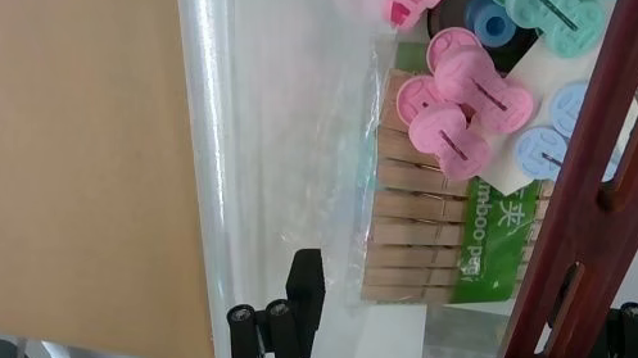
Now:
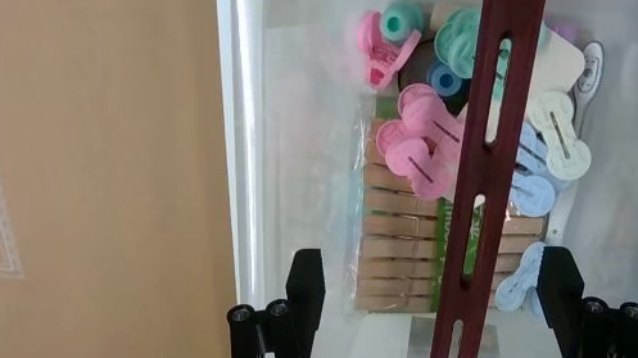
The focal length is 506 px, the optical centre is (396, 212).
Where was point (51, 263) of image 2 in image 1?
[8, 212]
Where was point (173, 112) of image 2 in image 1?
[132, 42]
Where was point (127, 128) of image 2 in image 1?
[77, 60]
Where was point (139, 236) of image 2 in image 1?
[104, 187]
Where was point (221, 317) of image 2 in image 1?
[203, 278]
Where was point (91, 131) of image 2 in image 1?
[34, 61]
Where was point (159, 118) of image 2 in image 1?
[115, 49]
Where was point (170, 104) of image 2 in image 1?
[127, 32]
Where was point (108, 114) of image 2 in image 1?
[52, 41]
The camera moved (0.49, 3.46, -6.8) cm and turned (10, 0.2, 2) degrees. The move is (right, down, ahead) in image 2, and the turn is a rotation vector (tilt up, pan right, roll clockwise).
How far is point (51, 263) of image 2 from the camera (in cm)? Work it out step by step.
Match in image 1: (8, 212)
Lens distortion: small
With the camera's turn undone = (8, 212) rotated by (-10, -0.2, -2) degrees = (0, 315)
Disparity in y = 315 − 263 = 52 px
Pixels from centre = 315 − 212 = 103 px
Depth = (focal length × move down − pixels from centre × move ahead) ÷ disparity = (506 × 3.46 − 103 × (-6.8)) ÷ 52 = (1750.76 − (-700.4)) ÷ 52 = 2451.16 ÷ 52 = 47.1 cm
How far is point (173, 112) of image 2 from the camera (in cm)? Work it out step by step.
Match in image 1: (132, 42)
Lens distortion: small
With the camera's turn undone = (132, 42) rotated by (-10, -0.2, -2) degrees = (136, 144)
Disparity in x = 136 − 173 = -37 px
Pixels from centre = 136 − 396 = -260 px
Depth = (focal length × move right − pixels from centre × move ahead) ÷ disparity = (506 × 0.49 − (-260) × (-6.8)) ÷ (-37) = (247.94 − 1768) ÷ (-37) = -1520.06 ÷ (-37) = 41.1 cm
